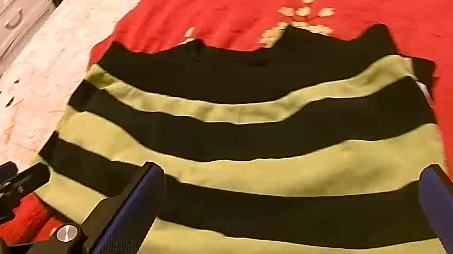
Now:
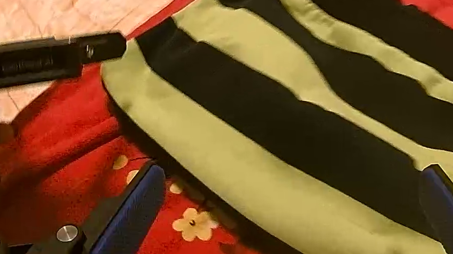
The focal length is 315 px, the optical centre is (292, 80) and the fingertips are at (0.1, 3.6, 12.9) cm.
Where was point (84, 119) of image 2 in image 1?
[28, 216]
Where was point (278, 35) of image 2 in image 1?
[103, 121]
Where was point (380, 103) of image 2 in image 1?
[172, 142]
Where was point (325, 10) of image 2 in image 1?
[137, 87]
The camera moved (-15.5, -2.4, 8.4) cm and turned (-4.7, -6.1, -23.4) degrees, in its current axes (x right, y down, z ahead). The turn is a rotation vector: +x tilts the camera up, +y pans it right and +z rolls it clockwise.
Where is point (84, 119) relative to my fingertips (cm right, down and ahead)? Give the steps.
Match in image 1: (28, 216)
Lens distortion: too large to triangulate
Depth by eye: about 22.1 cm
Right of the camera: about -17.4 cm
Down from the camera: about 3.2 cm
From the fingertips = (right, down, depth) - fingertips = (-17.4, 3.2, 22.1) - (0.1, 3.6, 12.9) = (-17.5, -0.4, 9.2) cm
Would closing now pinch that exact spot? no
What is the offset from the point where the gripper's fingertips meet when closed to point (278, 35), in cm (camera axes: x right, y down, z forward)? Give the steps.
Match in image 1: (103, 121)
Lens distortion: too large to triangulate
Depth by eye: about 22.5 cm
Right of the camera = (x - centre x) * depth / focal length = (278 - 292) * 22.5 / 315 = -1.0 cm
Down from the camera = (y - centre y) * depth / focal length = (35 - 80) * 22.5 / 315 = -3.2 cm
From the fingertips = (right, down, depth) - fingertips = (-1.0, -3.2, 22.5) - (0.1, 3.6, 12.9) = (-1.1, -6.8, 9.6) cm
Would closing now pinch that exact spot? no
